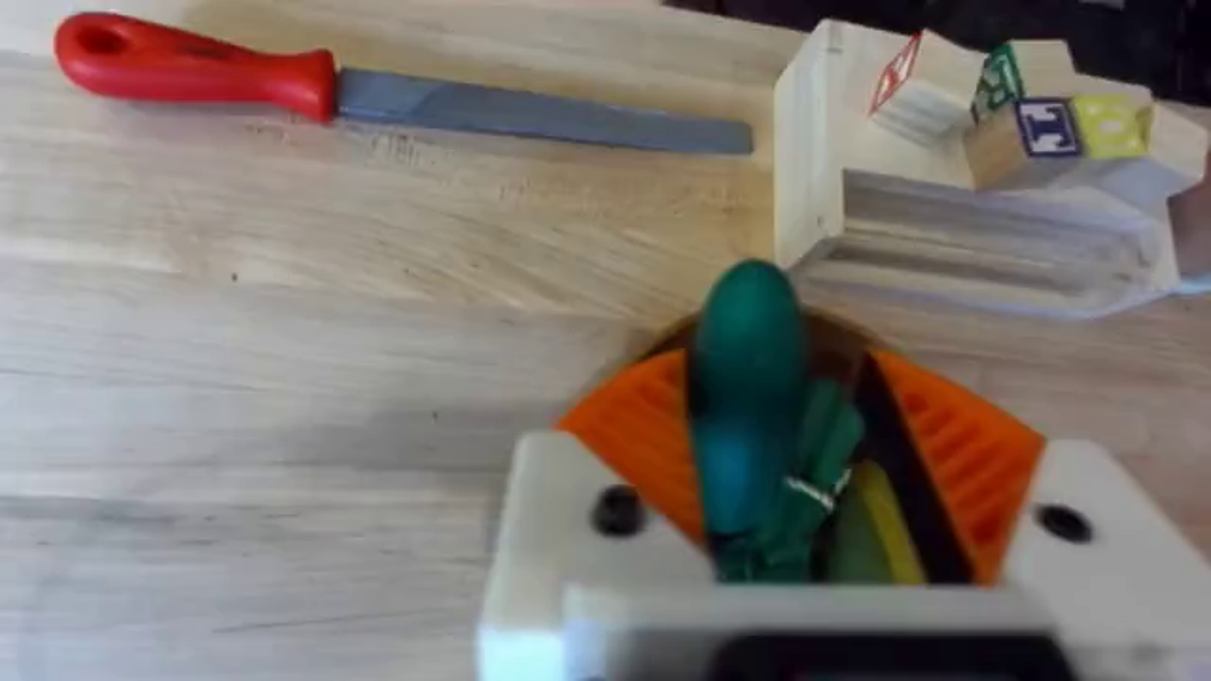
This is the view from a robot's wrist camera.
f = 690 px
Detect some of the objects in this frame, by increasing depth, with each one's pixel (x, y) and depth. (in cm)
1. metal file red handle: [114, 55]; 27.6 cm
2. wooden letter block: [926, 89]; 29.0 cm
3. wooden letter block: [1028, 144]; 29.2 cm
4. wooden letter block: [1022, 69]; 30.1 cm
5. wooden letter block: [1109, 127]; 30.3 cm
6. wooden box: [863, 203]; 31.7 cm

